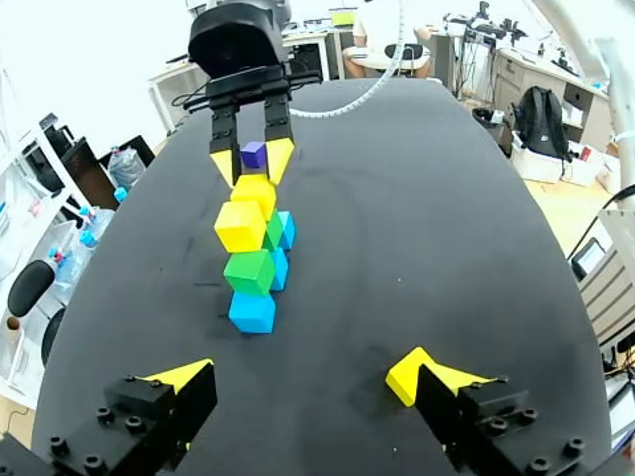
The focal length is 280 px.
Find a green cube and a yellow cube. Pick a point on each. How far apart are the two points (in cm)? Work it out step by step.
Green cube: at (251, 271), depth: about 21.3 cm
Yellow cube: at (241, 227), depth: about 20.3 cm
Gap across the image: about 3.3 cm
Depth gap = 21.3 - 20.3 = 1.0 cm
Distance = sqrt(gap across the image^2 + depth gap^2) = sqrt(3.3^2 + 1.0^2) = 3.4 cm
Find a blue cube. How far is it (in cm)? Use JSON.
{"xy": [253, 310], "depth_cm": 22.4}
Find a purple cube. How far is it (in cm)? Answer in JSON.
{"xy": [253, 154], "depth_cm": 38.8}
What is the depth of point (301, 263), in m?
0.29
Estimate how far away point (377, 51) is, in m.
1.55
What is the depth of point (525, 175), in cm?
139.0
